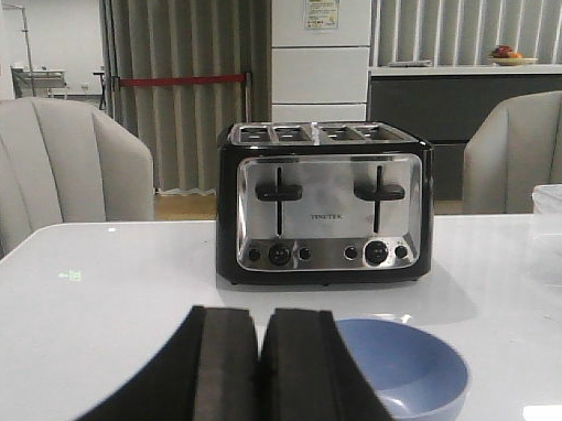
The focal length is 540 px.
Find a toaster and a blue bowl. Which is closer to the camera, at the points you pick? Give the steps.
Toaster: at (324, 203), depth: about 63.0 cm
Blue bowl: at (404, 376), depth: about 44.3 cm
Comparison: 44.3 < 63.0
Answer: blue bowl
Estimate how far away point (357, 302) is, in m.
0.623
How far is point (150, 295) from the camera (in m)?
0.648
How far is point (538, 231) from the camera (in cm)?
83.0
